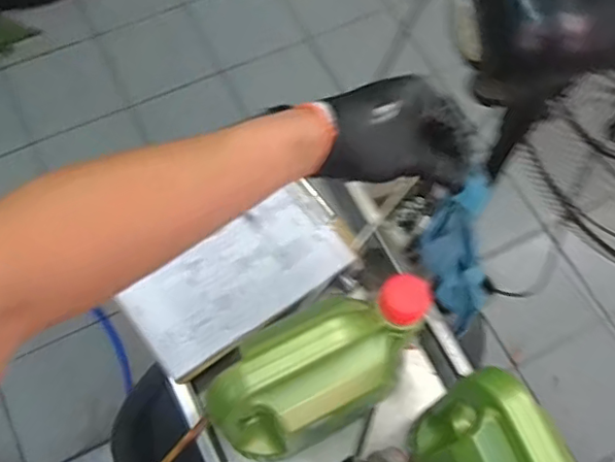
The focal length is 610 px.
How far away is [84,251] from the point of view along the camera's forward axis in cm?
38.7

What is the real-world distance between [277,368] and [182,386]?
0.285 meters

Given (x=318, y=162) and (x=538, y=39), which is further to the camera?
(x=538, y=39)

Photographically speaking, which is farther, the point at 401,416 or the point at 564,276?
the point at 564,276

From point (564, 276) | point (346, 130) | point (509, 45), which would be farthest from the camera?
point (564, 276)

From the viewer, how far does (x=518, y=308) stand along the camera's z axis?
1.696m

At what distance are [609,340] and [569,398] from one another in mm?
197

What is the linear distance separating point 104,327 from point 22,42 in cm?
109.0

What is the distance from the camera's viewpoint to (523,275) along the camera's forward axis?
1.744 metres

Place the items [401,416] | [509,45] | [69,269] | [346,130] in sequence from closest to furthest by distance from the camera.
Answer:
[69,269] → [346,130] → [509,45] → [401,416]

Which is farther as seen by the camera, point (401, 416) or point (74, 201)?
point (401, 416)

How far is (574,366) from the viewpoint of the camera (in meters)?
1.678

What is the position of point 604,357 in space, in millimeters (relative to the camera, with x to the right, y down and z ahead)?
(836, 357, 1669)

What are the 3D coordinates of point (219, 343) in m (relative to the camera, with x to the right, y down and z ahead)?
(-0.115, 0.149, 0.792)

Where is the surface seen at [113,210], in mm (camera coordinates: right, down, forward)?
(-124, -12, 398)

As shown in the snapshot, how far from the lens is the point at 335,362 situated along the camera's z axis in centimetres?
57.7

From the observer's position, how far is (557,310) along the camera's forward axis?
1.679 m

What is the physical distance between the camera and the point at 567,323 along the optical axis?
1682 mm

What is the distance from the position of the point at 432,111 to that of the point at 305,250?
1.326 ft

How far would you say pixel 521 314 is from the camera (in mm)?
1692

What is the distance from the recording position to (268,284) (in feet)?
2.745

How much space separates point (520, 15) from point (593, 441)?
1444 mm

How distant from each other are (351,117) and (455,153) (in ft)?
0.339
